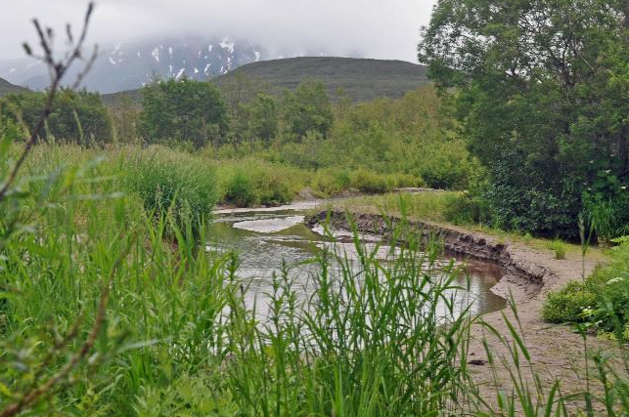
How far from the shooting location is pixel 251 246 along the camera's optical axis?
1092 cm

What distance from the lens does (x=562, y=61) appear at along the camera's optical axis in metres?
12.1

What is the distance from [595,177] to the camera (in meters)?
12.0

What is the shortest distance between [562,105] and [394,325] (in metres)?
10.5

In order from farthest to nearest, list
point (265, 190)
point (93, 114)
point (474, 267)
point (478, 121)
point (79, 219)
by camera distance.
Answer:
point (93, 114), point (265, 190), point (478, 121), point (474, 267), point (79, 219)

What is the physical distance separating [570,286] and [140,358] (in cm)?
517

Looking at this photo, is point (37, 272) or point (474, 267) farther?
point (474, 267)

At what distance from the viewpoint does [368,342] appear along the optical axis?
237 centimetres

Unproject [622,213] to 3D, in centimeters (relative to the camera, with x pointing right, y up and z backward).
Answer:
(527, -7, -1160)

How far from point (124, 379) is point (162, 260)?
0.85 metres

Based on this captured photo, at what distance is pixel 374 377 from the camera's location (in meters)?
2.30

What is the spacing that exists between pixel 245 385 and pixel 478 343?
389 centimetres

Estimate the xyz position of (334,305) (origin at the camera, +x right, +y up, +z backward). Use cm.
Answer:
(7, -35, -239)

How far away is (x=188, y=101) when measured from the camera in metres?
46.4

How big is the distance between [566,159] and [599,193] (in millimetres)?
923

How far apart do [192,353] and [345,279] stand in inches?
26.6

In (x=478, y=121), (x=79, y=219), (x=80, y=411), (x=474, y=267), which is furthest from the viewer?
(x=478, y=121)

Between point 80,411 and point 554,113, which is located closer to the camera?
point 80,411

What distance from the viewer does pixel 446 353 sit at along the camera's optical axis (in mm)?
2504

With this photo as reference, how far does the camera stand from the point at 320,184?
23094 mm

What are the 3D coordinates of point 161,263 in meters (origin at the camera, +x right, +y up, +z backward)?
(-0.71, -0.25, -2.96)

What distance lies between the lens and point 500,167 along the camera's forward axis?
13.0 metres
